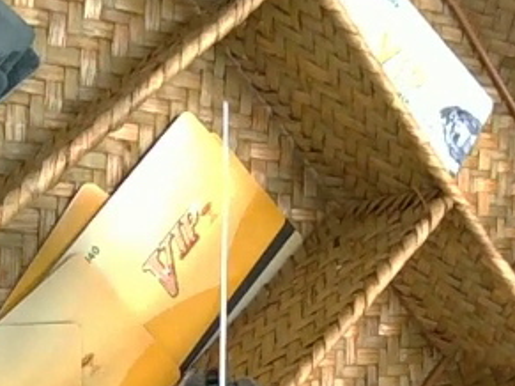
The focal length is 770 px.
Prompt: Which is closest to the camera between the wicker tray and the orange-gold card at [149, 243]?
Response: the orange-gold card

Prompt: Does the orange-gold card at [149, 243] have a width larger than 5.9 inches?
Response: no

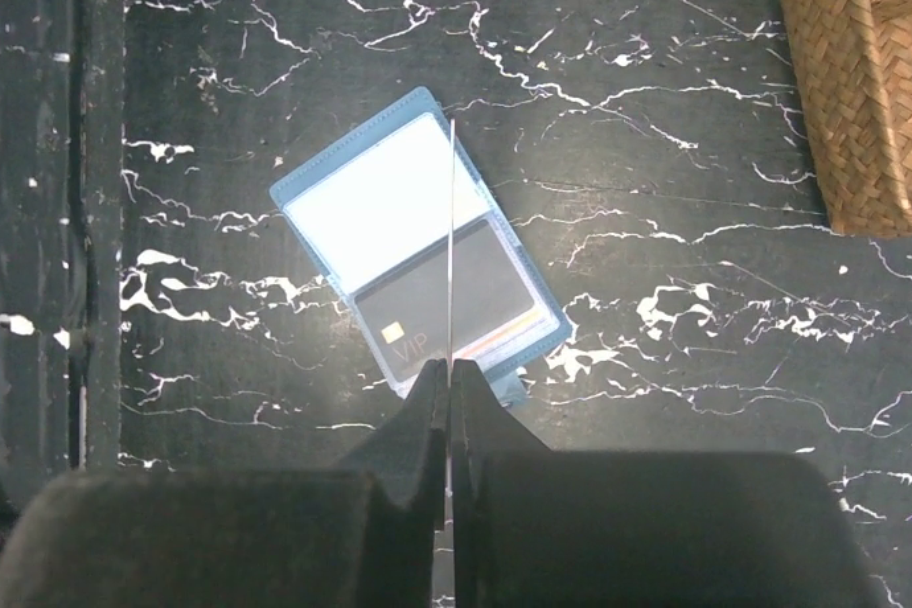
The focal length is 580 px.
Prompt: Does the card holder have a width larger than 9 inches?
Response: no

